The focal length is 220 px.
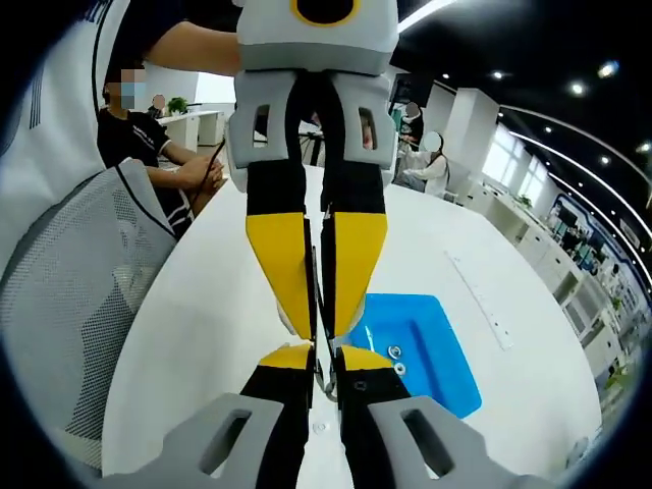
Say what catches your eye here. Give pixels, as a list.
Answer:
- thin metal tweezers (328,388)

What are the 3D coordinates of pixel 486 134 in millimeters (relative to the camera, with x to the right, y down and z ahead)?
(3115, -2255, 2940)

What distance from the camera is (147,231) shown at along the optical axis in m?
0.240

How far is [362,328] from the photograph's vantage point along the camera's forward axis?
235 mm

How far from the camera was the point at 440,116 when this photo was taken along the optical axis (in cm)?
353.6

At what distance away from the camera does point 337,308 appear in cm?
7.7

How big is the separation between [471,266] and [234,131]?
22.36 inches

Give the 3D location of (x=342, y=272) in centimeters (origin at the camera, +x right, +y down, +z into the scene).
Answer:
(0.5, 0.8, 7.7)

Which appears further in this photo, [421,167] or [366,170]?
[421,167]

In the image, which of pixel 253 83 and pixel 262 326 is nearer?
pixel 253 83

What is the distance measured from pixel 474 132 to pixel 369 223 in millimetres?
4547

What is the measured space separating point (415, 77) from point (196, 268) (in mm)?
2084

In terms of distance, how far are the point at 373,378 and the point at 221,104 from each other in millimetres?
4968

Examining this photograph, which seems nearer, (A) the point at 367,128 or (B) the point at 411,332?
(A) the point at 367,128

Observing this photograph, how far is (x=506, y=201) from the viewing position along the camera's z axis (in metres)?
2.319

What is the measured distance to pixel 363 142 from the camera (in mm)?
88

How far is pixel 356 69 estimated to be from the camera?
8.3 centimetres

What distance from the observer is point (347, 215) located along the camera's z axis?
0.077 metres
